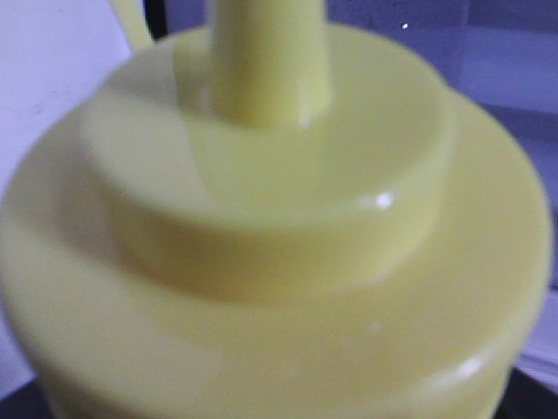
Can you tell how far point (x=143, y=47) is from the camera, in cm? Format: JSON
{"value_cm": 30.8}

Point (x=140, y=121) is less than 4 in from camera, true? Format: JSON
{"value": true}

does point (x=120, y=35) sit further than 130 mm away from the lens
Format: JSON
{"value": true}

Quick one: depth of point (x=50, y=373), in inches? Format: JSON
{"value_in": 2.0}

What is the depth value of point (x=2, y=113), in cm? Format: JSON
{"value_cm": 24.0}

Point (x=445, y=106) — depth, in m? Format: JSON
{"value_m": 0.069}

